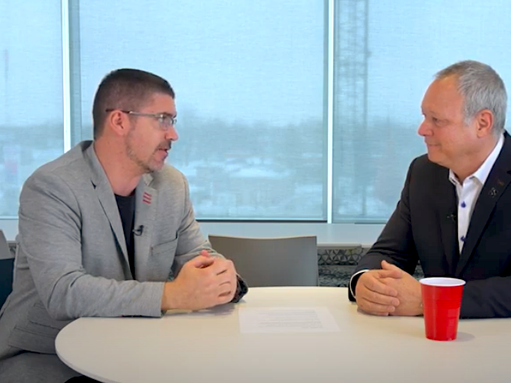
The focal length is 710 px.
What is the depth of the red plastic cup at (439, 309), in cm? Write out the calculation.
Opposite edges: (442, 277), (442, 341)
Real span ≈ 13.8 cm
Span in the image = 341 - 277 = 64 px
Distance from the camera = focal length × real span / span in the image = 710 × 13.8 / 64 = 153.1 cm
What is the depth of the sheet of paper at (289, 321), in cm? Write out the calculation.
Opposite edges: (239, 319), (335, 320)
Real span ≈ 23.6 cm
Span in the image = √((335 - 239)² + (320 - 319)²) = 96 px
Distance from the camera = focal length × real span / span in the image = 710 × 23.6 / 96 = 174.5 cm
